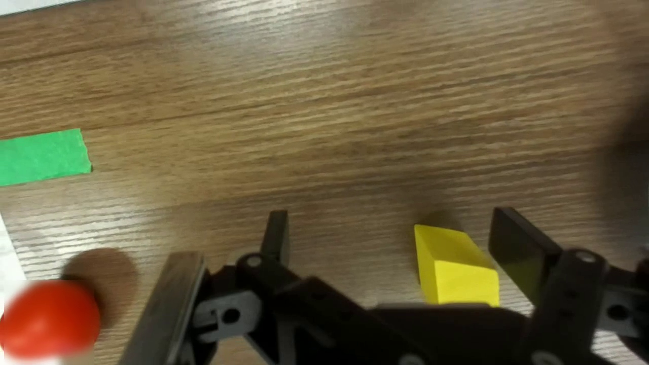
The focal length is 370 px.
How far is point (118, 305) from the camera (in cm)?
21.7
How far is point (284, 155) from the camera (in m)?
0.192
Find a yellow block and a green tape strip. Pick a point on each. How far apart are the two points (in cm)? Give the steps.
Yellow block: pixel (456, 268), depth ≈ 16.1 cm
Green tape strip: pixel (46, 157), depth ≈ 19.5 cm
Offset in the image plane ≈ 20.9 cm
Depth offset = 19.5 - 16.1 = 3.4 cm
Total distance = √(offset in the image plane² + depth offset²) = √(20.9² + 3.4²) = 21.2 cm
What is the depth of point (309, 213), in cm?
19.9
